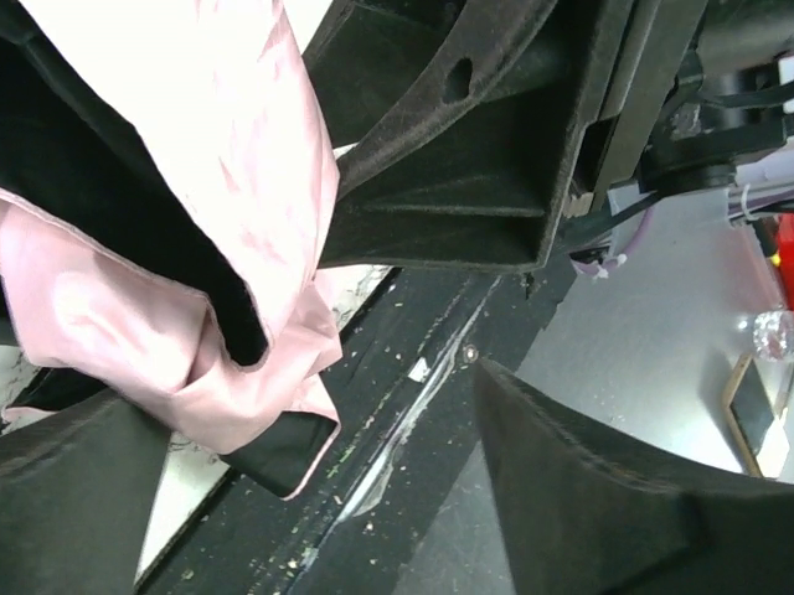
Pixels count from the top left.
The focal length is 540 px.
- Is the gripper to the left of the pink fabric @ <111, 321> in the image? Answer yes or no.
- no
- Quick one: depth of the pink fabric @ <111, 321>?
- 107 millimeters
